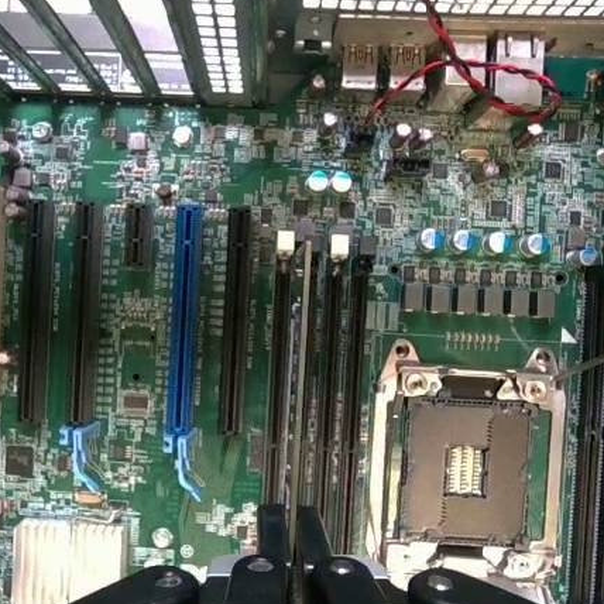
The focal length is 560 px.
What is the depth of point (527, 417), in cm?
22.2
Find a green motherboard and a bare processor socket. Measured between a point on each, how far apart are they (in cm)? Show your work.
Green motherboard: at (134, 335), depth ≈ 23.0 cm
Bare processor socket: at (470, 467), depth ≈ 22.4 cm
Gap across the image ≈ 14.7 cm
Depth gap = 23.0 - 22.4 = 0.6 cm
Distance = √(gap across the image² + depth gap²) = √(14.7² + 0.6²) = 14.7 cm
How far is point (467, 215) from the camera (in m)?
0.22
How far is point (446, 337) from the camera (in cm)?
22.5
